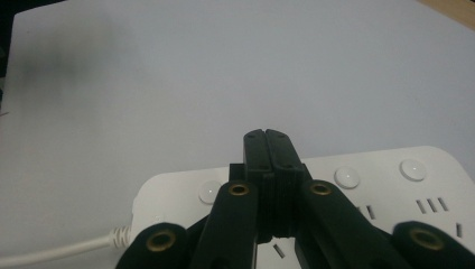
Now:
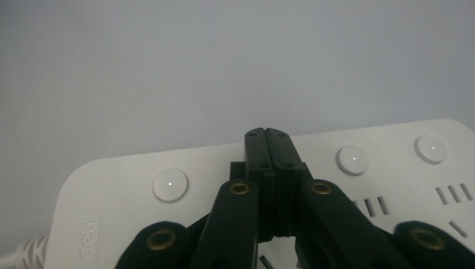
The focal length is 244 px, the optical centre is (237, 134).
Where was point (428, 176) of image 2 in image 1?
[410, 191]
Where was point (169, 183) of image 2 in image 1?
[210, 190]
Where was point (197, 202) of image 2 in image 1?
hidden
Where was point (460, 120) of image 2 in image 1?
[456, 148]
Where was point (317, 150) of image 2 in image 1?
[319, 170]
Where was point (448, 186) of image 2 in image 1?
[427, 199]
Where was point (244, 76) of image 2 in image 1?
[266, 114]
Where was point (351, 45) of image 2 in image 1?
[355, 87]
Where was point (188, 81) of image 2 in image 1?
[222, 119]
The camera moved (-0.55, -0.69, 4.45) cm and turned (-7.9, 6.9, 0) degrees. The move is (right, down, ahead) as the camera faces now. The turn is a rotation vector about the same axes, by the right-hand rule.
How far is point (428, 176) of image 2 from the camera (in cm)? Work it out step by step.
In image 1: (410, 191)
Lens distortion: small
Corrected for the turn = (410, 191) rotated by (7.9, -6.9, 0) degrees = (366, 154)
Shift in x = 366 − 428 = -62 px
Pixels from centre = 366 − 237 = 129 px
Depth = (focal length × move right − pixels from centre × move ahead) ÷ shift = (244 × (-0.55) − 129 × 4.45) ÷ (-62) = (-134.2 − 574.05) ÷ (-62) = -708.25 ÷ (-62) = 11.4 cm
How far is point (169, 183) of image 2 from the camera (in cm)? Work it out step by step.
In image 1: (210, 190)
Lens distortion: small
Corrected for the turn = (210, 190) rotated by (7.9, -6.9, 0) degrees = (181, 156)
Shift in y = 156 − 183 = -27 px
Pixels from centre = 156 − 134 = 22 px
Depth = (focal length × move down − pixels from centre × move ahead) ÷ shift = (244 × (-0.69) − 22 × 4.45) ÷ (-27) = (-168.36 − 97.9) ÷ (-27) = -266.26 ÷ (-27) = 9.9 cm
